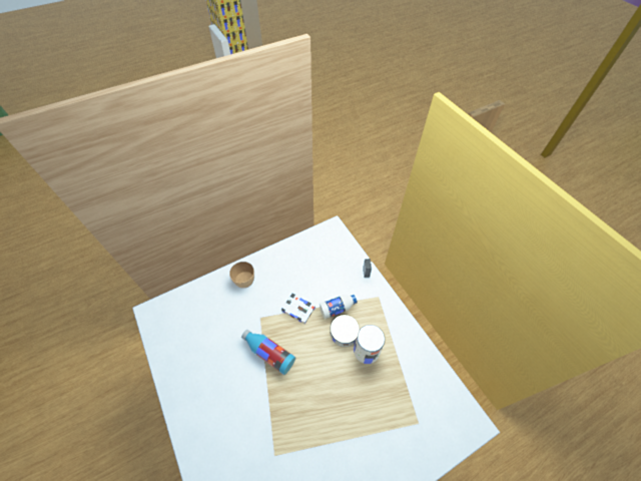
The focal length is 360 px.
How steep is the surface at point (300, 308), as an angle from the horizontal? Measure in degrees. 0°
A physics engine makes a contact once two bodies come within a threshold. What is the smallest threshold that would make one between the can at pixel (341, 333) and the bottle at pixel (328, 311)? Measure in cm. 1 cm
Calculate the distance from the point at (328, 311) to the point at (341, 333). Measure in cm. 7 cm
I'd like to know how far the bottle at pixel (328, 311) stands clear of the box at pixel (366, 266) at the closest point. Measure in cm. 8 cm
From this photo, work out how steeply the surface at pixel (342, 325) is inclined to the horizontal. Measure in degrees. 0°
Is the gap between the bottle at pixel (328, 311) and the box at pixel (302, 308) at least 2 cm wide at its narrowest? no
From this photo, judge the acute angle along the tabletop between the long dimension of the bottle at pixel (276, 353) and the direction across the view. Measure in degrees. 34°
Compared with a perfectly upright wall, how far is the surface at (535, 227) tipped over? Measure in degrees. 0°
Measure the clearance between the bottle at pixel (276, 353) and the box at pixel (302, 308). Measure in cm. 9 cm
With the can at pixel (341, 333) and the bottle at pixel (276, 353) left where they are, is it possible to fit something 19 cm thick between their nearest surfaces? no
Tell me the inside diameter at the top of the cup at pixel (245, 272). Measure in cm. 7 cm
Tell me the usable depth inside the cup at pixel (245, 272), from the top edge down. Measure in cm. 5 cm
